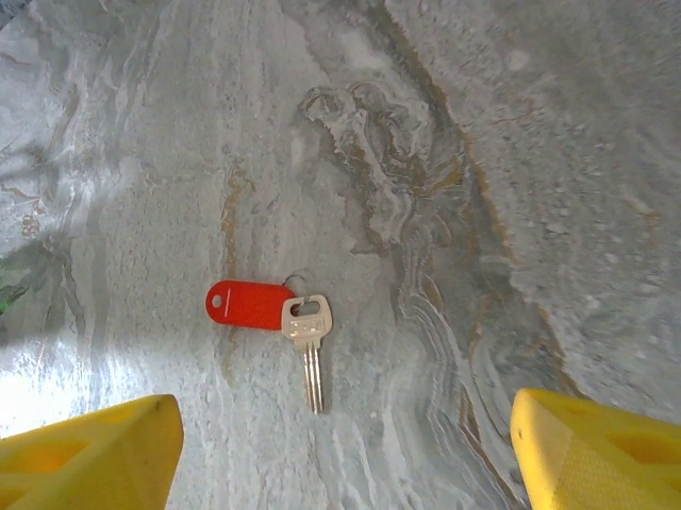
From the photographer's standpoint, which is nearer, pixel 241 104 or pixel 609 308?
pixel 609 308

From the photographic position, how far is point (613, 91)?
0.171 m

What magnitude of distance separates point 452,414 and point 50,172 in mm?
322

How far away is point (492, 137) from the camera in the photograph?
18.6 centimetres

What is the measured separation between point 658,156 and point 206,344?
0.217 meters

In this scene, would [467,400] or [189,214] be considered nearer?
[467,400]

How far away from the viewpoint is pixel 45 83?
1.115 feet

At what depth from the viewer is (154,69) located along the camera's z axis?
0.290 metres

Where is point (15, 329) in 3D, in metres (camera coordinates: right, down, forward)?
(-0.219, 0.050, 0.275)

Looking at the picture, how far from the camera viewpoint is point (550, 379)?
15.4 centimetres

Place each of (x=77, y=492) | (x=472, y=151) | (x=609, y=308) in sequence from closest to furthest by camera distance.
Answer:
(x=77, y=492)
(x=609, y=308)
(x=472, y=151)

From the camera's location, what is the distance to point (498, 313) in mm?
166

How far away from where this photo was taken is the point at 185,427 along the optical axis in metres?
0.207

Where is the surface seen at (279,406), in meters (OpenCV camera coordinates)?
(-0.029, 0.070, 0.191)

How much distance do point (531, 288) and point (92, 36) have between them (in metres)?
0.374

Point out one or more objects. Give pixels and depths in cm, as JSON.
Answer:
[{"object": "marbled desk", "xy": [511, 159], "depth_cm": 18.0}, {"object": "keys", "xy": [266, 308], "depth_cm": 20.0}]

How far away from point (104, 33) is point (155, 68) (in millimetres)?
80

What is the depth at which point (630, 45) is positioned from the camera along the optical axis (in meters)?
0.173
